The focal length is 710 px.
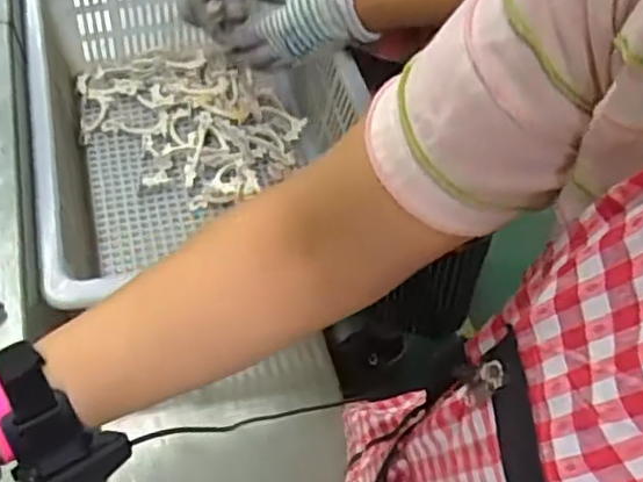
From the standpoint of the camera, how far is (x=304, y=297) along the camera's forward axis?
1.225 feet

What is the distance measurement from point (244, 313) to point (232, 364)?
0.100 feet

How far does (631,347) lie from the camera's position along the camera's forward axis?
0.821 ft

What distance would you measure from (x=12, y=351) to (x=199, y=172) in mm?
517

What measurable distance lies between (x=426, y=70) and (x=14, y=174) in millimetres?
430

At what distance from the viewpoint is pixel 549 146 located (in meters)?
0.290

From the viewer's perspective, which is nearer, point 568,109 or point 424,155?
point 568,109

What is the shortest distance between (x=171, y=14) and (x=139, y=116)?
153 millimetres

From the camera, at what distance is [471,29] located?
0.939 ft

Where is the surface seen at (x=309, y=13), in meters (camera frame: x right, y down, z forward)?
(-0.015, -0.219, 0.696)

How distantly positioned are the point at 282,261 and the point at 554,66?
16.0cm

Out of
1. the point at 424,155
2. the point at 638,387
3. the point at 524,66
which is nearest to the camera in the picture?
the point at 638,387

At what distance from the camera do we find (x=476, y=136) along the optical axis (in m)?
0.290

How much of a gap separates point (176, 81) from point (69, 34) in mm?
152

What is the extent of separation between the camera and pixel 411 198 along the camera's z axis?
319mm

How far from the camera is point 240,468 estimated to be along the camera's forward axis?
2.165 ft

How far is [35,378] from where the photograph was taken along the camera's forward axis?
32.7 centimetres

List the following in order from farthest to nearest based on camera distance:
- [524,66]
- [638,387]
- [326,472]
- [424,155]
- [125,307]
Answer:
[326,472] > [125,307] > [424,155] > [524,66] > [638,387]

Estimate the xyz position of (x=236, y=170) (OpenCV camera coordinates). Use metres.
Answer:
(-0.105, -0.085, 0.847)

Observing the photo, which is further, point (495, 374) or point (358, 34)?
point (358, 34)

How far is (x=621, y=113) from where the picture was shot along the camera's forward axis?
0.822ft

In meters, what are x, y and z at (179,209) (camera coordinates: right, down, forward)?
(-0.169, -0.037, 0.821)

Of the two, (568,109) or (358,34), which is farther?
(358,34)
